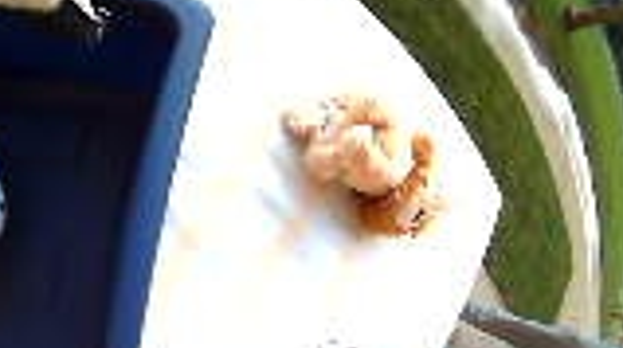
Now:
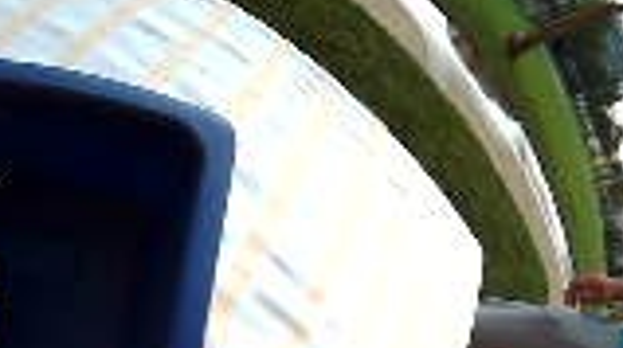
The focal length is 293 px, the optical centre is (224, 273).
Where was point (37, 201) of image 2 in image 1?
[45, 93]
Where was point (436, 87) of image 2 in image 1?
[484, 40]
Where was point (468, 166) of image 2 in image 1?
[507, 125]
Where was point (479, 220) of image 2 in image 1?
[512, 184]
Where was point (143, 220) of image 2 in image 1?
[141, 110]
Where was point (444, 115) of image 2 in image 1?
[489, 69]
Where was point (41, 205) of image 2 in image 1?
[49, 96]
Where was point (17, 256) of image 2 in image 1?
[25, 141]
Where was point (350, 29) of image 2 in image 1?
out of view
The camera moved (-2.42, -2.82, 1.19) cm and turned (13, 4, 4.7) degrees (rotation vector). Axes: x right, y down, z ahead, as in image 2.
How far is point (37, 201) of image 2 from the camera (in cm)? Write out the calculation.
Same point in image 1: (45, 93)
Lens distortion: too large to triangulate
Depth: about 15.7 cm
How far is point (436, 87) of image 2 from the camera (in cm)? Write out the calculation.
Same point in image 1: (484, 40)
Lens distortion: too large to triangulate
Depth: about 155.8 cm
